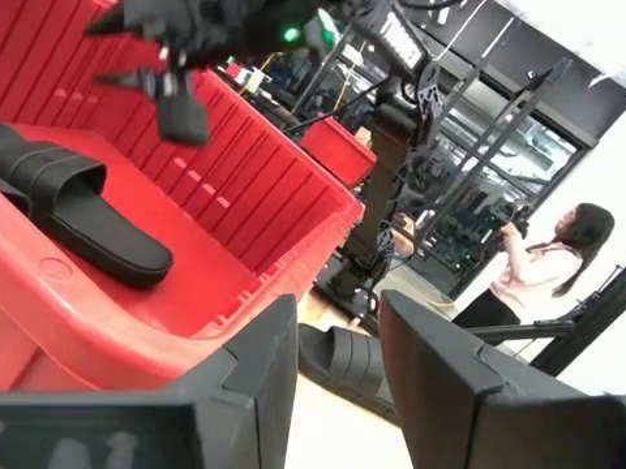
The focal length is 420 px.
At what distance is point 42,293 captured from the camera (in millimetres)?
111

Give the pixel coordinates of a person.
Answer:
(543, 272)

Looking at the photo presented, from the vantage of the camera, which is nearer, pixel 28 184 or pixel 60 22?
pixel 28 184

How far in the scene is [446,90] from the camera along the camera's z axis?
3794 millimetres

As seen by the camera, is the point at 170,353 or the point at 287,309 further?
the point at 170,353

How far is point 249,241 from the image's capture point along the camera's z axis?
68.6cm

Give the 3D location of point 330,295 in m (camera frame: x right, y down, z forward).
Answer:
(0.033, 0.115, 0.796)

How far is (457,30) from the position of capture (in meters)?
3.763

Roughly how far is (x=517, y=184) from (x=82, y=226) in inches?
160.12

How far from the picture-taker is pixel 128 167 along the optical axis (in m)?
0.689

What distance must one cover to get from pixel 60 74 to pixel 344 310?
59.6 centimetres

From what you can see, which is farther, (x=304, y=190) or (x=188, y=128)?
(x=304, y=190)

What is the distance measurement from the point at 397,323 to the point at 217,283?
1.759 feet

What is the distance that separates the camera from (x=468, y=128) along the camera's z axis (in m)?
3.735

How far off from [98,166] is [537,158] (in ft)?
13.478

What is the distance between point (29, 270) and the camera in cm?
11.2

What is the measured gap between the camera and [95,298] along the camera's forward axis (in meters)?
0.119

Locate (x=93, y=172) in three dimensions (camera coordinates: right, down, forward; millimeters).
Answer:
(-259, -73, 490)
